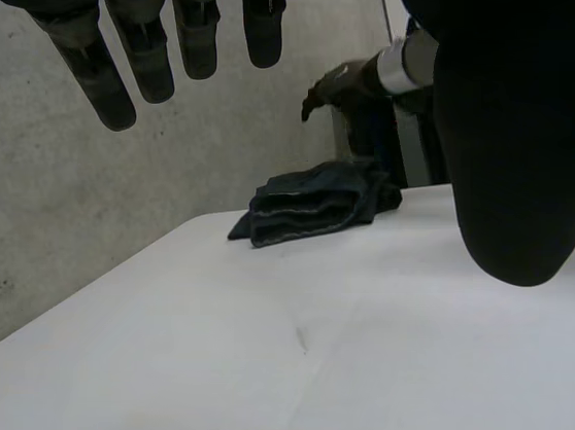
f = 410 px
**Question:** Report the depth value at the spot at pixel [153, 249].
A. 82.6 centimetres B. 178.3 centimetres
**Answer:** A

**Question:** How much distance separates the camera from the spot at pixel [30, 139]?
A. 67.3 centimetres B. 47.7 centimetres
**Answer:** A

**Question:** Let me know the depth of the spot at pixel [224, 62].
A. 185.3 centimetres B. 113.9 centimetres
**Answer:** B

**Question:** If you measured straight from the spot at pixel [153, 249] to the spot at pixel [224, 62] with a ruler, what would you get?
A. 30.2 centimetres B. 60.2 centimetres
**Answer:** B

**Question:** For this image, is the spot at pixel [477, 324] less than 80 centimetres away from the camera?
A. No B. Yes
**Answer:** B

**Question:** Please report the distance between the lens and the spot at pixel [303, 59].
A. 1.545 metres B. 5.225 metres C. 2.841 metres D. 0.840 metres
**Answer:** A

